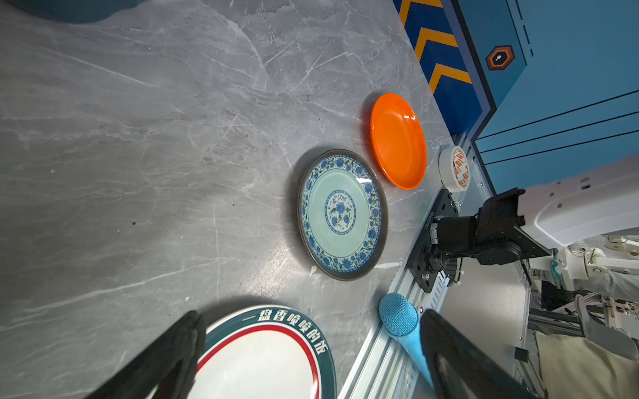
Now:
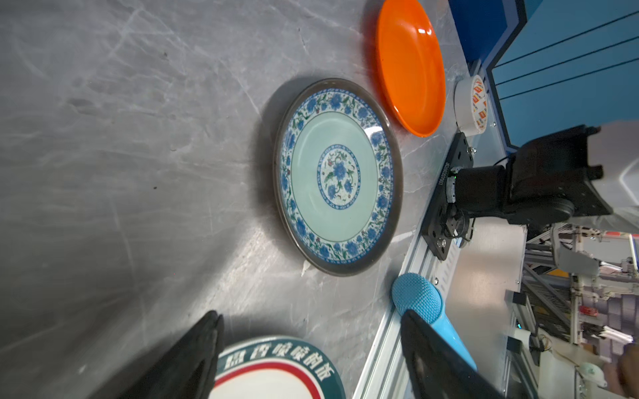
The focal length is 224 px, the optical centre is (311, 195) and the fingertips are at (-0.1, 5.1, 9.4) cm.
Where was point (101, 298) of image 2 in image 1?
[201, 261]
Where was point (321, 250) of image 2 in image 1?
[324, 259]
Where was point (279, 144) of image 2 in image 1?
[302, 186]
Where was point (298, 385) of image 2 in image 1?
[301, 352]
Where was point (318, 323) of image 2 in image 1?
[319, 315]
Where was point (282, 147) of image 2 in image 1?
[304, 188]
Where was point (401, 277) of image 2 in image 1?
[386, 295]
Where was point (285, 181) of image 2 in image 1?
[304, 210]
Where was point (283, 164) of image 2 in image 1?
[303, 199]
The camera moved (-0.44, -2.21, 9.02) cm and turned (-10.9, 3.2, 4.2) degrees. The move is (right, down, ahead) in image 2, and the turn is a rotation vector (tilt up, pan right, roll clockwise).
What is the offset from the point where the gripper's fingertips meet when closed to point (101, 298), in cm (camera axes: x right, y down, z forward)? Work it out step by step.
Same point in image 1: (201, 261)
Lens distortion: small
With the camera's turn undone = (201, 261) rotated by (10.9, -3.2, -4.2) degrees = (193, 226)
Shift in x = 193 - 101 = 92 px
Pixels from centre = 193 - 311 = -118 px
Depth = (focal length × move right - pixels from centre × move ahead) / shift = (224 × (-0.44) - (-118) × 9.02) / 92 = (-98.56 - (-1064.36)) / 92 = 965.8 / 92 = 10.5 cm
Right of the camera ≈ -9.9 cm
Down from the camera ≈ 4.5 cm
Offset = (right, down, depth) - fingertips = (-9.9, 4.5, 10.5) - (-0.1, 5.1, 9.4) = (-9.8, -0.6, 1.1) cm
Between the fingers? no
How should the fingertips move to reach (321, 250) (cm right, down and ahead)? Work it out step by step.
Same point in image 1: (324, 259)
Lens distortion: small
With the camera's turn undone = (324, 259) rotated by (10.9, -3.2, -4.2) degrees = (314, 214)
Shift in y = 214 - 250 = -36 px
Pixels from centre = 214 - 195 = 19 px
Depth = (focal length × move down - pixels from centre × move ahead) / shift = (224 × (-2.21) - 19 × 9.02) / (-36) = (-495.04 - 171.38) / (-36) = -666.42 / (-36) = 18.5 cm
Right of the camera ≈ 0.8 cm
Down from the camera ≈ 4.2 cm
Offset = (right, down, depth) - fingertips = (0.8, 4.2, 18.5) - (-0.1, 5.1, 9.4) = (0.9, -0.9, 9.1) cm
Between the fingers? no
